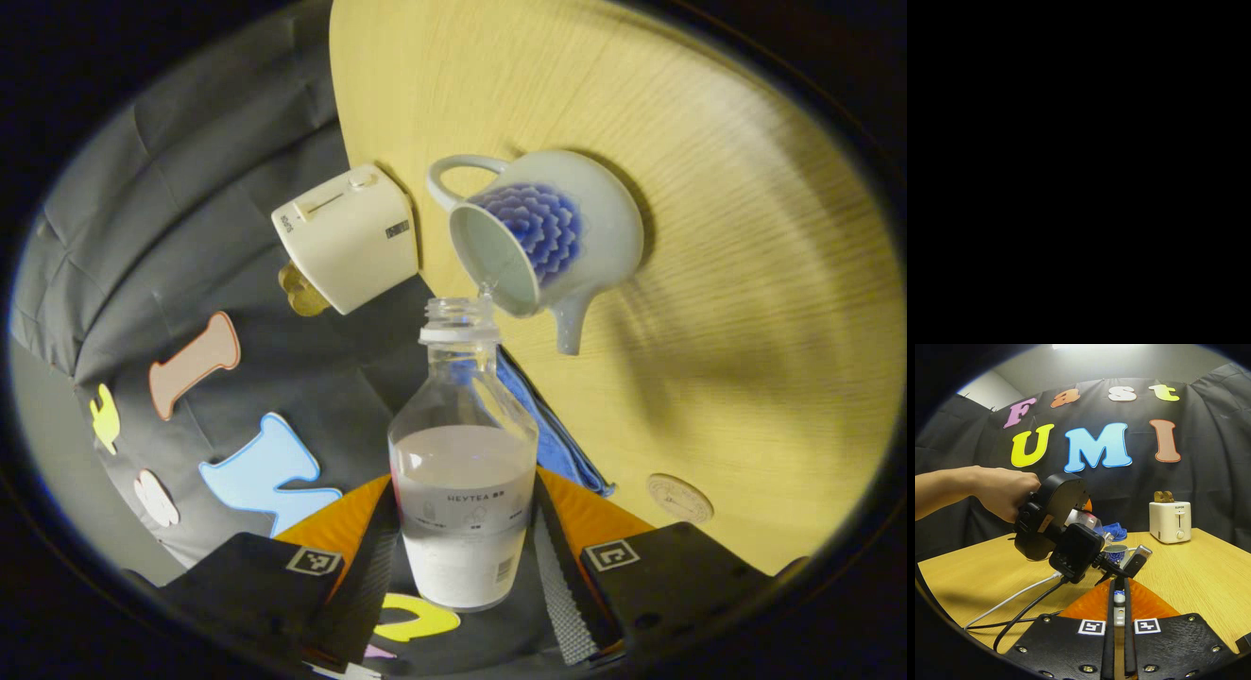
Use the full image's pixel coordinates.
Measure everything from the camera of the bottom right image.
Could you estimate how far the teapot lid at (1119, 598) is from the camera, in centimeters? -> about 9.5 cm
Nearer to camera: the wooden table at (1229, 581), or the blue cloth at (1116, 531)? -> the wooden table
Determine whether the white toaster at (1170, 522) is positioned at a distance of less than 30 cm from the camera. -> no
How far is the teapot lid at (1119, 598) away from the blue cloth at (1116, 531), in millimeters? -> about 543 mm
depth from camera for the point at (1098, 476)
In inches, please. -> about 29.3 in
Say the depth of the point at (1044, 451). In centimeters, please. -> about 79.9 cm
